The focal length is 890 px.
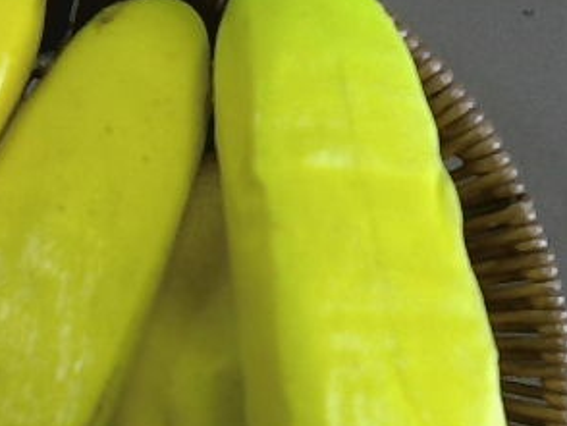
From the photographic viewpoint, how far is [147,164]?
145 mm

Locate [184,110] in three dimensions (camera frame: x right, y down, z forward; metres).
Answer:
(-0.017, -0.017, 0.153)

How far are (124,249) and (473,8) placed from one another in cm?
12.7

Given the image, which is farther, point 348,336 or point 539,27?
point 539,27

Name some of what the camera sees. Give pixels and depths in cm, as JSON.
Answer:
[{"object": "bananas", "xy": [353, 351], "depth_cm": 11.7}]

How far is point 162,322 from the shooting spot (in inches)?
6.08

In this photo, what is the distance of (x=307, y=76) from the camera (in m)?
0.134

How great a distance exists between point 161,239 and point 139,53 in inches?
1.32

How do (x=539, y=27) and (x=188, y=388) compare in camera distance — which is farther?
(x=539, y=27)

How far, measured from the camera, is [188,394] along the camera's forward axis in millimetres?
152

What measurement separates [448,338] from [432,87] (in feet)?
0.246

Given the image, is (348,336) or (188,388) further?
(188,388)

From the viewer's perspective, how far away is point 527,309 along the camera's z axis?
190mm

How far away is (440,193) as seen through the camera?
0.131 m

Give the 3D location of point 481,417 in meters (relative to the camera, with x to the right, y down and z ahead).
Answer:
(0.026, 0.027, 0.117)

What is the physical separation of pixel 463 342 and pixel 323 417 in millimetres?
22

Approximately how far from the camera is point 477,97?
228 mm

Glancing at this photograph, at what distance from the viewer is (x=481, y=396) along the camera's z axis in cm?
11.9
